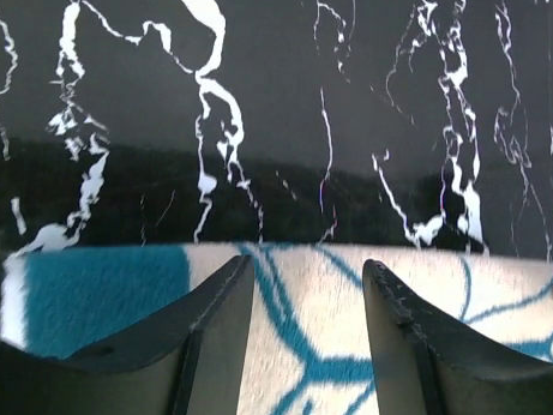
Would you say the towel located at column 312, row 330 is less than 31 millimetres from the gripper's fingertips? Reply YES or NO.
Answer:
NO.
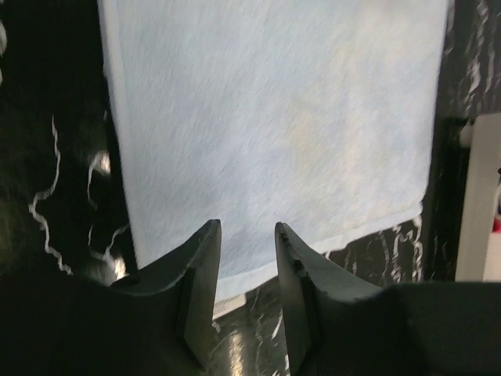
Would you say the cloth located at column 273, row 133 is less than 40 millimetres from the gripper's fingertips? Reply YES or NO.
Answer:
NO.
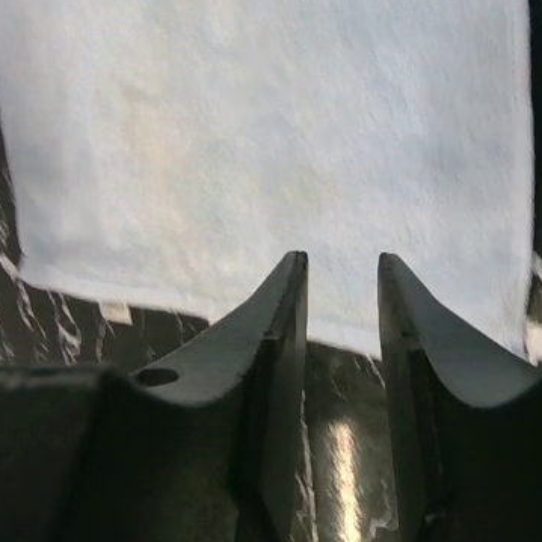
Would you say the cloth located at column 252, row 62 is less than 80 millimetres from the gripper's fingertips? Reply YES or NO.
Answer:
NO.
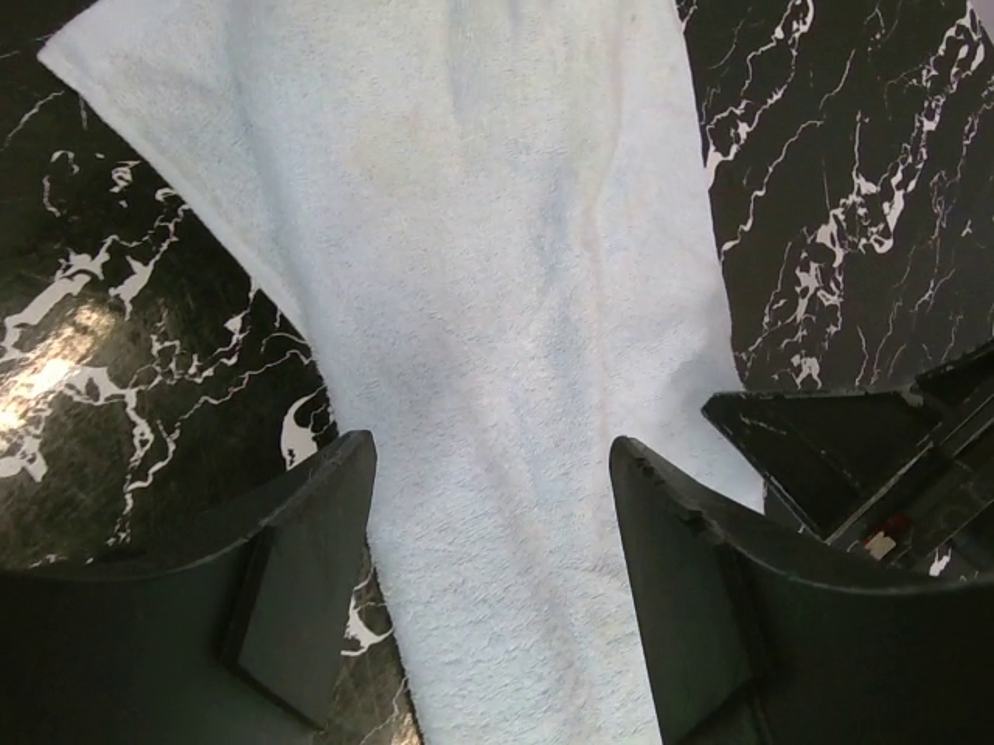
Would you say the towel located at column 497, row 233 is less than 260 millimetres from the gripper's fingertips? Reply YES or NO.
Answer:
YES.
